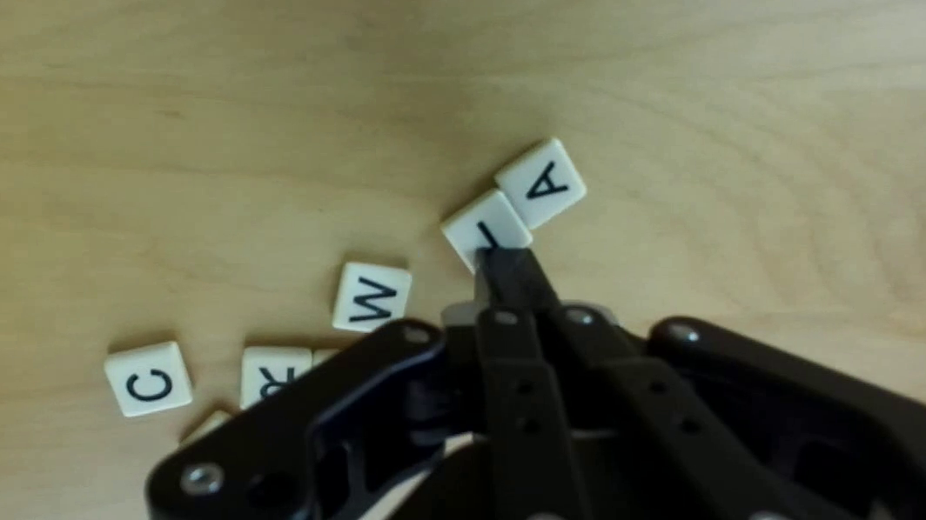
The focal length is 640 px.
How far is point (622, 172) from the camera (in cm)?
17.1
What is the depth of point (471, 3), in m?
0.147
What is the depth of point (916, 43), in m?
0.170
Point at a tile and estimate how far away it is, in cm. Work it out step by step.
Position in the image: (148, 375)
Edge pixels: (112, 387), (186, 371)
Size in pixels = sqrt((186 - 112)^2 + (387 - 371)^2) = 76 px
Real size: about 1.9 cm
Distance from the camera = focal length * real size / size in pixels = 640 * 1.9 / 76 = 16.0 cm
